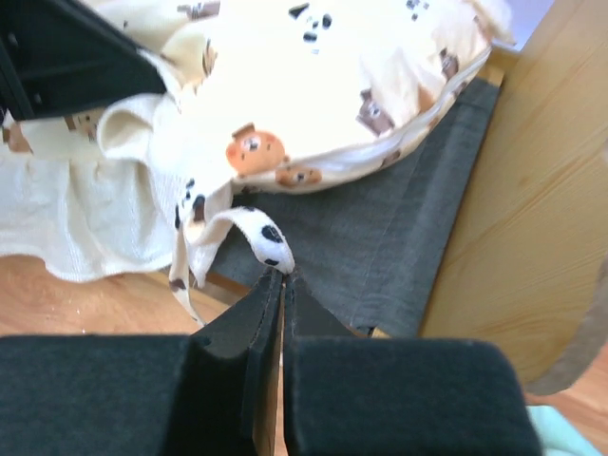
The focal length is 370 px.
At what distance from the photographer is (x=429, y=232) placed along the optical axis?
1.056 feet

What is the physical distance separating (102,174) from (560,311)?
27.1 cm

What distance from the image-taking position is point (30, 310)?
35.7cm

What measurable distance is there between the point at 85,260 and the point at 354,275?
0.209m

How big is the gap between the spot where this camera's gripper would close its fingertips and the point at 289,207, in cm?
20.1

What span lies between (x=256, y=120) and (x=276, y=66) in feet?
0.123

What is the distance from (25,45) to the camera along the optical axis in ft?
0.599

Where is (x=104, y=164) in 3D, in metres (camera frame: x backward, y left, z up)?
(-0.252, 0.135, 0.042)

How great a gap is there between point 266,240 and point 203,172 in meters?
0.060

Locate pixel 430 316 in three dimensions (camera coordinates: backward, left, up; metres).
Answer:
(-0.284, -0.100, -0.071)

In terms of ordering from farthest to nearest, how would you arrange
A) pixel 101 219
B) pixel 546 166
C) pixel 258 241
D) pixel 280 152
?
pixel 101 219 → pixel 546 166 → pixel 280 152 → pixel 258 241

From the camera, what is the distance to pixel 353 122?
0.186m

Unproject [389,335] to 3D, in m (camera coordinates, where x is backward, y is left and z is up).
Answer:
(-0.284, -0.068, -0.085)

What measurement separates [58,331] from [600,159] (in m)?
0.427

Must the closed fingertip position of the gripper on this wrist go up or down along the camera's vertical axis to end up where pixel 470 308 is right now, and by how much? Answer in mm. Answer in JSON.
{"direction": "down", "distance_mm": 30}

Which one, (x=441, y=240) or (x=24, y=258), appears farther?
(x=24, y=258)

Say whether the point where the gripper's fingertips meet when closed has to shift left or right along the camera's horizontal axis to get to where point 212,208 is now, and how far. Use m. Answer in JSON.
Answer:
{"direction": "left", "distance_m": 0.033}

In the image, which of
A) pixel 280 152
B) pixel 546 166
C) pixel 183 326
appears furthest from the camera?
pixel 183 326

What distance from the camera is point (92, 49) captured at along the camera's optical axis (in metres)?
0.197

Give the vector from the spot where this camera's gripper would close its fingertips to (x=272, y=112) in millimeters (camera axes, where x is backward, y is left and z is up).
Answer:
(-29, 8, 74)

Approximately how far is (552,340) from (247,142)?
14.4cm

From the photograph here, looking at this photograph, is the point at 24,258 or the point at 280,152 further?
the point at 24,258

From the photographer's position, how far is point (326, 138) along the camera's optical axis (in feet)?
0.579

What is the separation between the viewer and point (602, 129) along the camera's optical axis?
151 millimetres

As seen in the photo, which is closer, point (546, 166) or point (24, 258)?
point (546, 166)

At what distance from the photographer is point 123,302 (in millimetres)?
365

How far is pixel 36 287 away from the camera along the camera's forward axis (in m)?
0.366
